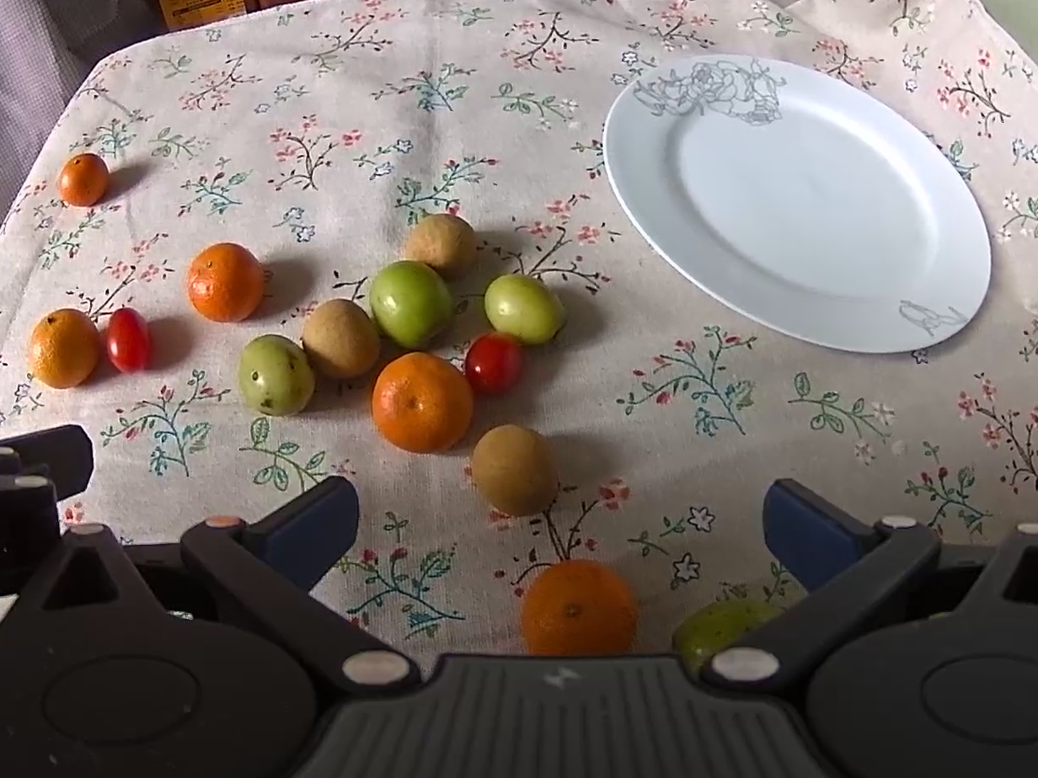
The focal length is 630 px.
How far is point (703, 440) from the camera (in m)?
0.22
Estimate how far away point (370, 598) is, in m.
0.18
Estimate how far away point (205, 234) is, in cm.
25.9
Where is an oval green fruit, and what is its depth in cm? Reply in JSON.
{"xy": [715, 626], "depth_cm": 15.8}
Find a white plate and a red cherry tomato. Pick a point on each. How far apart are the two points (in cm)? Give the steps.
White plate: pixel (799, 201), depth ≈ 28.5 cm
Red cherry tomato: pixel (494, 357), depth ≈ 21.1 cm
Difference in the image plane ≈ 15.7 cm
Depth difference = 28.5 − 21.1 = 7.4 cm
Distance = √(difference in the image plane² + depth difference²) = √(15.7² + 7.4²) = 17.4 cm
